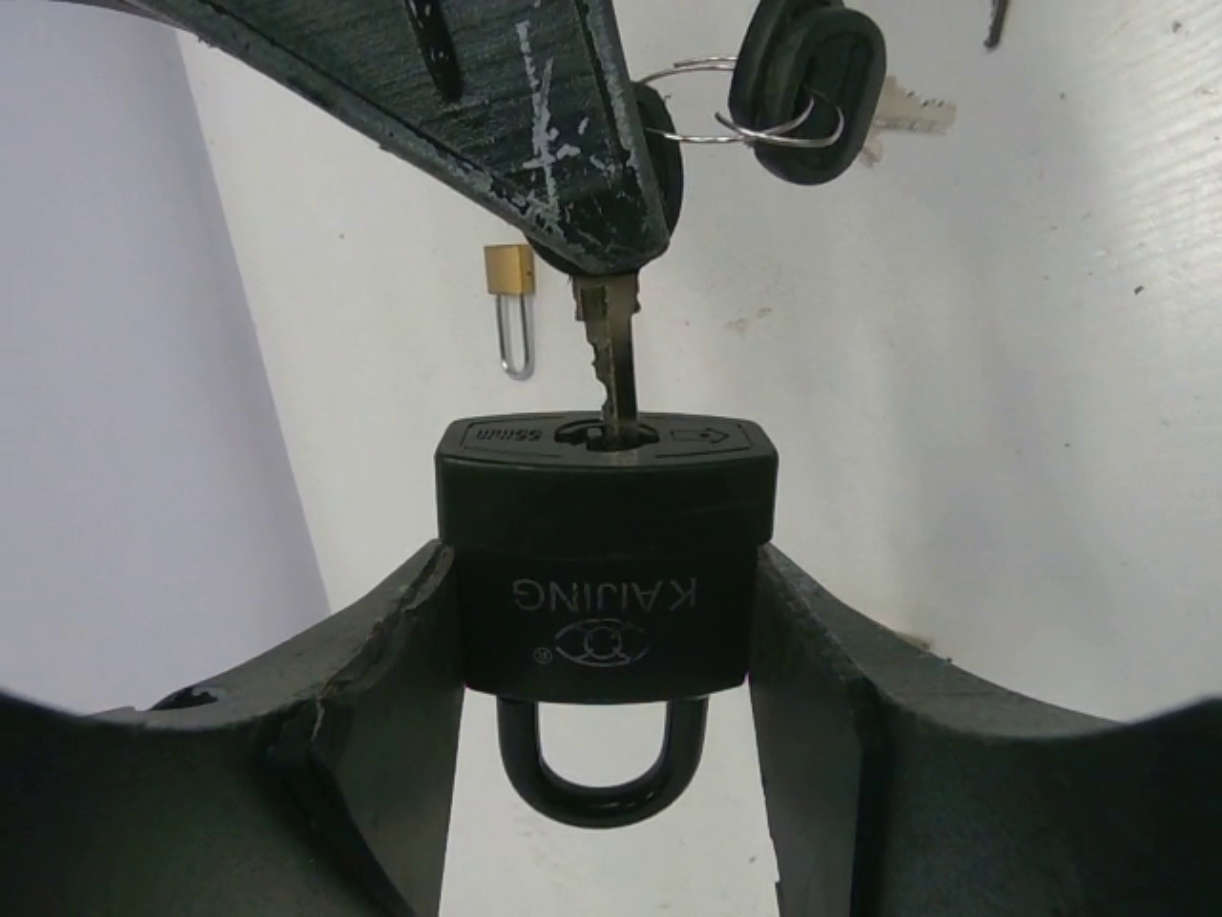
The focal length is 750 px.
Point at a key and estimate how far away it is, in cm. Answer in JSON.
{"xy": [909, 113], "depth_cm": 25.5}
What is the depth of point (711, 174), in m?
0.31
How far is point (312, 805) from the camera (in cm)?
6.7
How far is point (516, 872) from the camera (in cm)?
54.7
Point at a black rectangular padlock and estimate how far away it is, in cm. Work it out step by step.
Location: (604, 564)
Opposite edges: (455, 558), (755, 558)
Span in pixels = 755 - 455 = 300 px
Real span ~ 5.1 cm
Distance = focal length * real span / span in pixels = 750 * 5.1 / 300 = 12.7 cm
